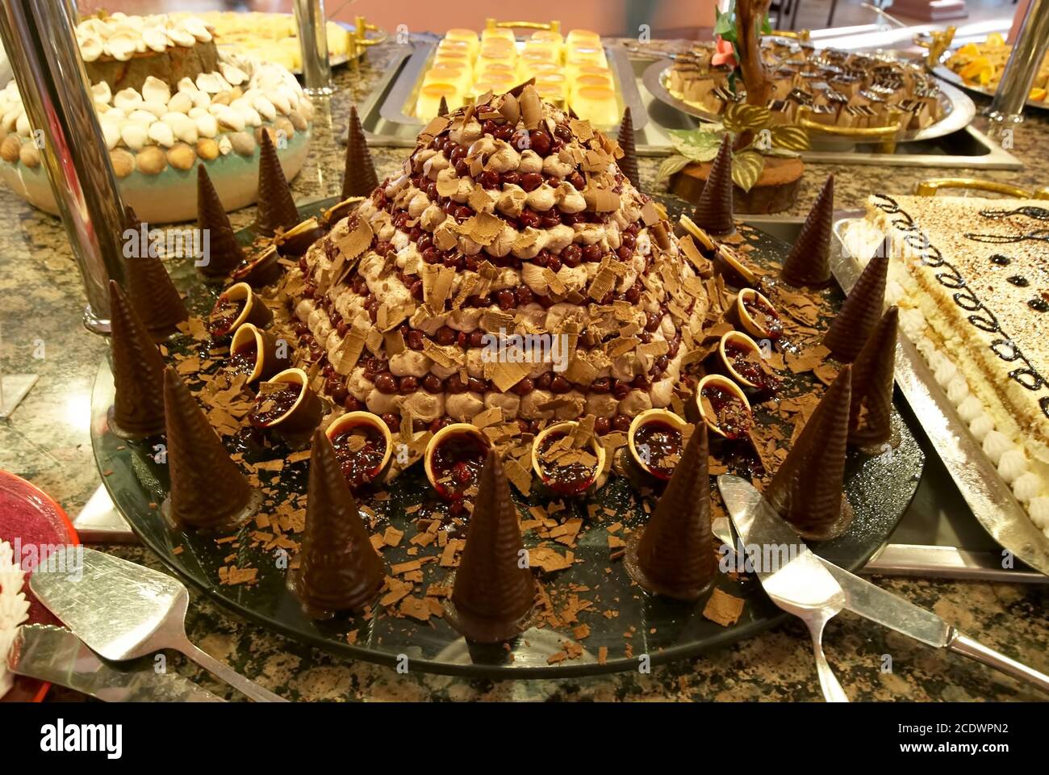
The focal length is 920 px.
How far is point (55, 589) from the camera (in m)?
0.570
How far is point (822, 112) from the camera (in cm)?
127.4
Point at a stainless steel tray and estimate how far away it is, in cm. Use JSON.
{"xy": [940, 128], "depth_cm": 127.3}
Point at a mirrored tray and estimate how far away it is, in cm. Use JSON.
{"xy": [583, 578], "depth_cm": 60.5}
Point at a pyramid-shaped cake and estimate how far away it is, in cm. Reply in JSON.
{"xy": [504, 271], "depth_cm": 69.1}
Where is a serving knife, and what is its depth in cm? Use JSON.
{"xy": [94, 671], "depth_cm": 54.0}
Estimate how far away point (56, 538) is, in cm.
60.7
